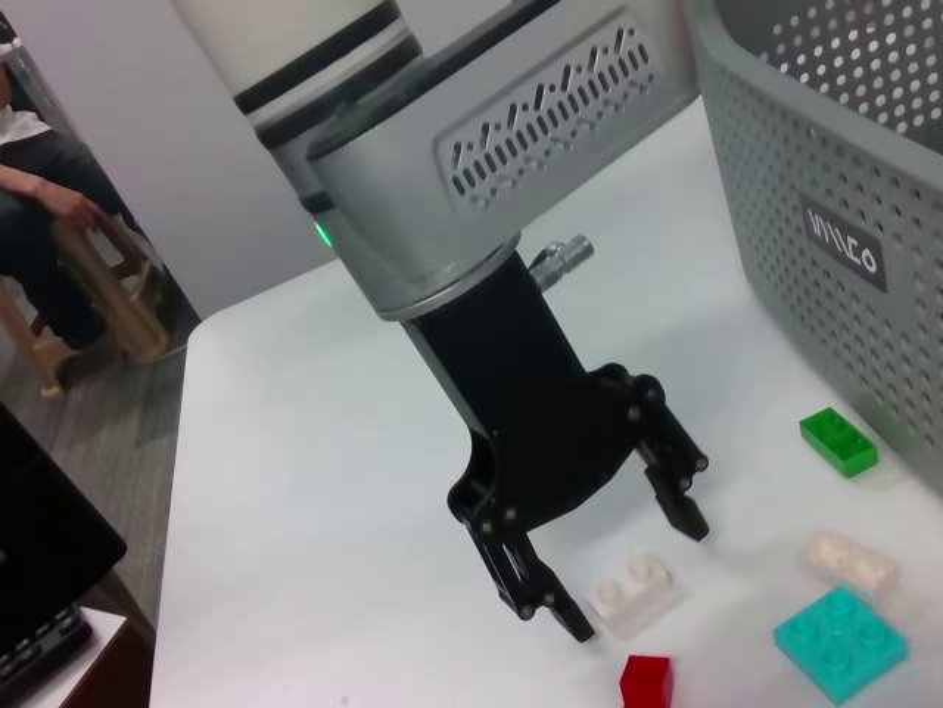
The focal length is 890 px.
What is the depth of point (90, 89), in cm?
72.0
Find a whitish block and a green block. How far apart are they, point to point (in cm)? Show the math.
Whitish block: at (833, 556), depth ≈ 34.2 cm
Green block: at (830, 434), depth ≈ 37.7 cm
Gap in the image plane ≈ 4.5 cm
Depth gap = 37.7 - 34.2 = 3.5 cm
Distance = sqrt(gap in the image plane^2 + depth gap^2) = sqrt(4.5^2 + 3.5^2) = 5.7 cm
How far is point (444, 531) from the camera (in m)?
0.432
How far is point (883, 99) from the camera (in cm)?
50.1
